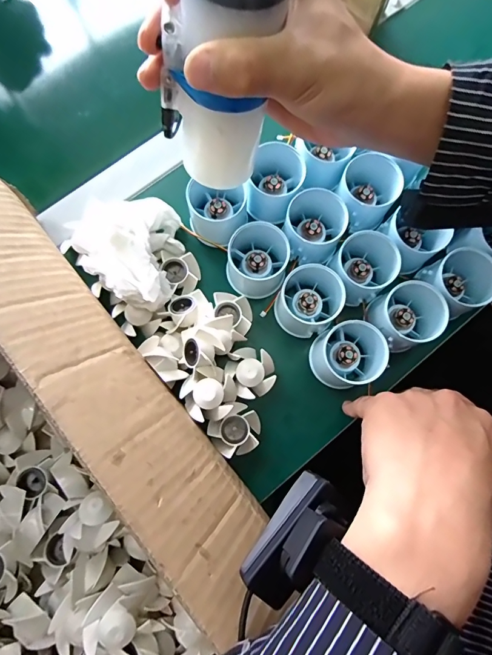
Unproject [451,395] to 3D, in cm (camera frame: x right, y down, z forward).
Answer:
(13.4, 4.5, 24.6)

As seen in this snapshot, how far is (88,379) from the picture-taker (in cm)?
24.1

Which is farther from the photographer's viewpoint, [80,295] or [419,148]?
[80,295]

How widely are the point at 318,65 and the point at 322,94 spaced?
1.3 cm

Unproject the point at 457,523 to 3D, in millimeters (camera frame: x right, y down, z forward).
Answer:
(102, 95, 182)

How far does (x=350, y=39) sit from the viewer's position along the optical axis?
0.668 ft

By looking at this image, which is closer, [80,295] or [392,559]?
[392,559]

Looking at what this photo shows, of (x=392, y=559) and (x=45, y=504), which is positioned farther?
(x=45, y=504)

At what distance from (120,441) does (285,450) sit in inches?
6.02

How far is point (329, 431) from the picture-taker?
32.8cm

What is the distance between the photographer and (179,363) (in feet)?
1.04

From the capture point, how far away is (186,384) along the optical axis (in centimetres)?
30.7

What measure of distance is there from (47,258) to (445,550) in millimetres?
307

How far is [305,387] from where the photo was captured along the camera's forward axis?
341 mm

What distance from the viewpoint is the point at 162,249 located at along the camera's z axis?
1.116 feet

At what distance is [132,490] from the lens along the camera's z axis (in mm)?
216

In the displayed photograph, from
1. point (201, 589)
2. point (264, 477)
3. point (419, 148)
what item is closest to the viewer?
point (201, 589)

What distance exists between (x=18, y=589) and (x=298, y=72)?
38.6 centimetres

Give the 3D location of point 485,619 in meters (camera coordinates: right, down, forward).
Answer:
(0.219, 0.268, 0.344)

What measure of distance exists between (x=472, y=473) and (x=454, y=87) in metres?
0.22

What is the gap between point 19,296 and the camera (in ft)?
0.80

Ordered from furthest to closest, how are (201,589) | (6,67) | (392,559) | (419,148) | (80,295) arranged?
(6,67) → (80,295) → (419,148) → (201,589) → (392,559)

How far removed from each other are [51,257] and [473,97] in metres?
0.30
